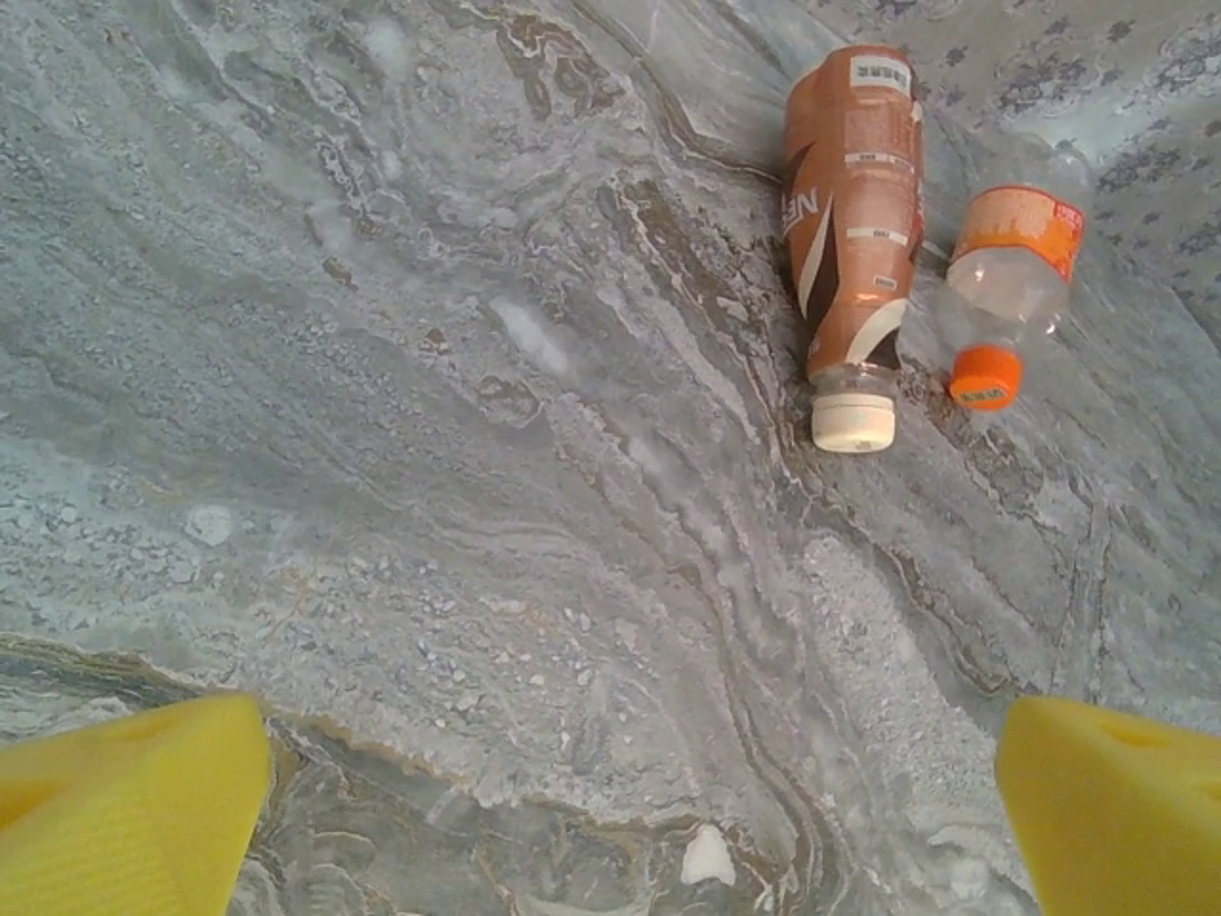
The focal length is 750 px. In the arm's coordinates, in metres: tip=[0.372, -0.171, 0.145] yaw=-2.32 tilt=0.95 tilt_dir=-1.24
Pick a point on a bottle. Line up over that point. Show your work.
Bottle: pixel (853, 132)
Where the gripper would land: (362, 738)
Gap right in the picture ~ 0.150 m
Gap up in the picture ~ 0.227 m
Picture right, in the arm's axes = (cos(yaw), sin(yaw)) = (cos(-2.32), sin(-2.32)) = (-0.681, -0.732)
Picture up, in the arm's axes = (-sin(yaw), cos(yaw)) = (0.732, -0.681)
Move = gap right * picture right + gap up * picture up = 0.150 * (-0.681, -0.732) + 0.227 * (0.732, -0.681) = (0.064, -0.264) m
Target = tip + move = (0.372, -0.171) + (0.064, -0.264) = (0.436, -0.435) m
Distance to move = sqrt(0.064**2 + (-0.264)**2) = 0.272 m
Lined up to begin with (within 0.02 m)? 0.272 >= 0.02, so no
